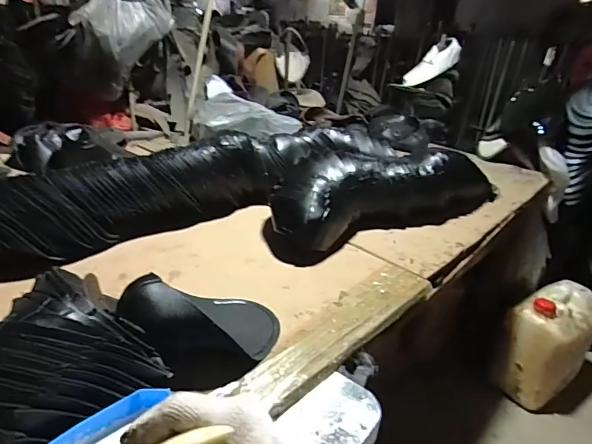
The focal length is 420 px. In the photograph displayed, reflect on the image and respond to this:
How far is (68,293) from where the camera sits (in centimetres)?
51.0

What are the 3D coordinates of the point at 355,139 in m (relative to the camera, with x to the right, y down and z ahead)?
(0.177, -0.247, 1.267)

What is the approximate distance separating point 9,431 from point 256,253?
1.899 feet

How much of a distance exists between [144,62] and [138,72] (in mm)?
46

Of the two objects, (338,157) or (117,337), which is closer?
(117,337)

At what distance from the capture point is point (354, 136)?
1277mm

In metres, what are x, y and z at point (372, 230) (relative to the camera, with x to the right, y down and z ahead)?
(0.191, 0.022, 1.068)

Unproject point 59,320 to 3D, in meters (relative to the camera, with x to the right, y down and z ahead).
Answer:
(-0.254, 0.106, 0.453)

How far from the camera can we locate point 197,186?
3.263 ft

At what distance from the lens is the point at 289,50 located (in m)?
2.085

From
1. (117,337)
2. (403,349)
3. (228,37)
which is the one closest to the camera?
(117,337)

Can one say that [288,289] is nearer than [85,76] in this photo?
Yes

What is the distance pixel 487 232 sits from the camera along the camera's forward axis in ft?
3.705

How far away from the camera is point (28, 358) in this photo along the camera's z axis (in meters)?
0.409

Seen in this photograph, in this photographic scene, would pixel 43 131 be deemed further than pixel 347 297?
Yes

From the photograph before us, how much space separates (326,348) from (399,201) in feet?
1.664

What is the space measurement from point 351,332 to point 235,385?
220 mm

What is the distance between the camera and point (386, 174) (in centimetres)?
104.4

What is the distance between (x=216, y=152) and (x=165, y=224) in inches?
8.49

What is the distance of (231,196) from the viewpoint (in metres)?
1.081

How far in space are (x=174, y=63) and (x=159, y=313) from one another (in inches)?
51.99

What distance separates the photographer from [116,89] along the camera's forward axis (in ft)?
4.957

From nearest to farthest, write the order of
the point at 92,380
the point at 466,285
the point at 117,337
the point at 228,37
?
the point at 92,380, the point at 117,337, the point at 466,285, the point at 228,37
